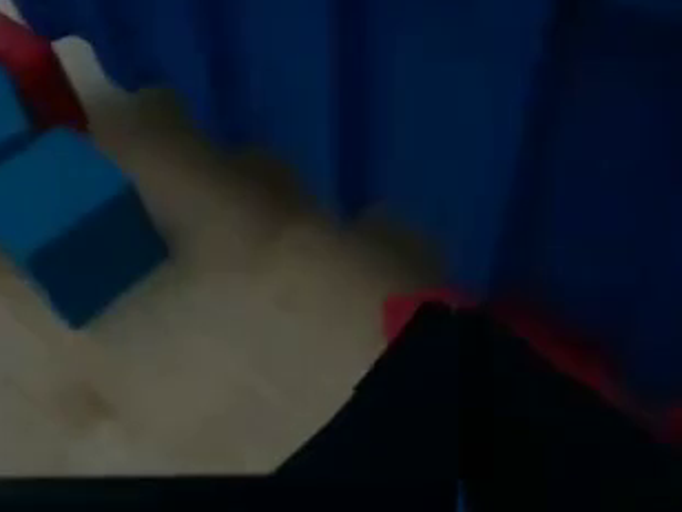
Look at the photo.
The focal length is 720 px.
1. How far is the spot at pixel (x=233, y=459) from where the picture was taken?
0.159 metres
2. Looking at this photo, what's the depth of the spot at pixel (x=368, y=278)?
0.181 metres
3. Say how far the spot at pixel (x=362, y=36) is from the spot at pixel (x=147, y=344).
0.104 metres
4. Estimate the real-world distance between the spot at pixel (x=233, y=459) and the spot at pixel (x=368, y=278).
0.053 metres
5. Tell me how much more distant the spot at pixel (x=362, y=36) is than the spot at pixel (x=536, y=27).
0.027 metres
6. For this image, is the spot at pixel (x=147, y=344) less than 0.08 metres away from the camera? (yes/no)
no
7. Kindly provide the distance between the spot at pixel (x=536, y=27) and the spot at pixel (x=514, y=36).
0.003 metres
